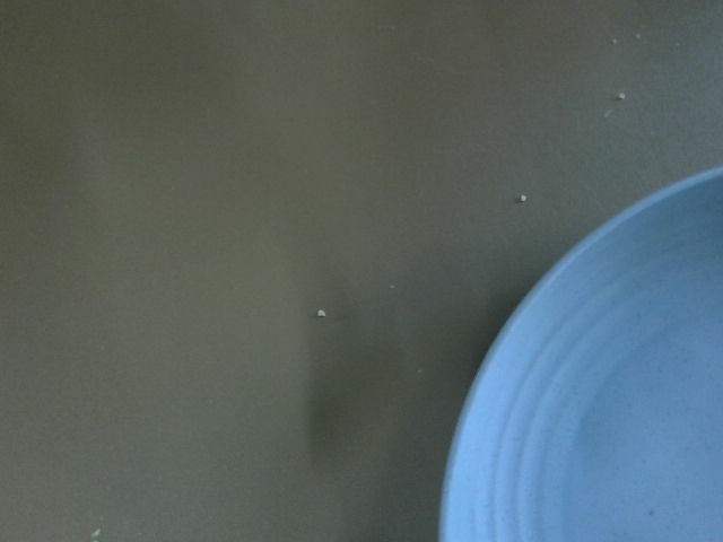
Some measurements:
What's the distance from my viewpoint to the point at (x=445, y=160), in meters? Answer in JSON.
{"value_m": 0.183}
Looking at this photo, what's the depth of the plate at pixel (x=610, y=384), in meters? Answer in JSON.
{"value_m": 0.175}
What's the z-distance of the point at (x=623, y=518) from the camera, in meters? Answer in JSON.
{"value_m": 0.175}
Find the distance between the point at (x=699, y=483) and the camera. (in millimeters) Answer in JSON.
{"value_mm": 176}
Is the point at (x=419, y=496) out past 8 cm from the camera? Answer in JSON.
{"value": true}
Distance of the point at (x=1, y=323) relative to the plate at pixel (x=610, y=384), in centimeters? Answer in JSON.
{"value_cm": 20.9}
